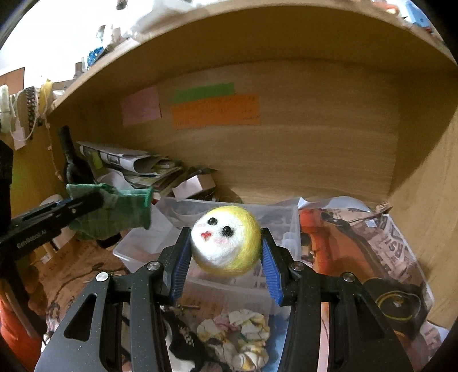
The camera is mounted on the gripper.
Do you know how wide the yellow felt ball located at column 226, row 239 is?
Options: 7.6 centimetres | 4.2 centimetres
4.2 centimetres

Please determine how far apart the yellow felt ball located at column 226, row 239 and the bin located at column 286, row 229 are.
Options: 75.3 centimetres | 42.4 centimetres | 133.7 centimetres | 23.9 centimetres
23.9 centimetres

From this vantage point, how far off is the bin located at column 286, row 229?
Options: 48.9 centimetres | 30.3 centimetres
30.3 centimetres

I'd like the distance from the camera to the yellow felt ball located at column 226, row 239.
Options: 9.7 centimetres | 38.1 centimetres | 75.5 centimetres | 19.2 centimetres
9.7 centimetres

